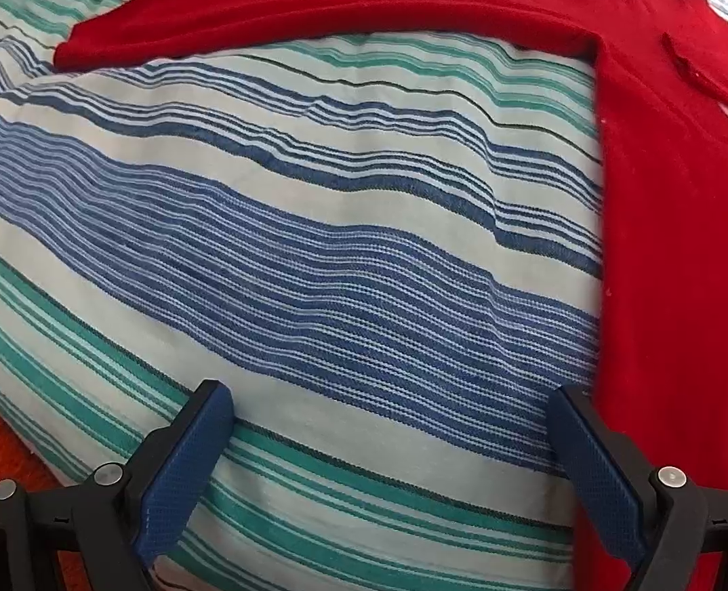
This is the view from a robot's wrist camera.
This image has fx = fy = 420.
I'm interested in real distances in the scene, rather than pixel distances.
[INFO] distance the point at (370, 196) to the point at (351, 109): 4.6 cm
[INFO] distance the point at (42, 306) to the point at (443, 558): 13.8 cm
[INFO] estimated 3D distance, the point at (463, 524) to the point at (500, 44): 20.9 cm
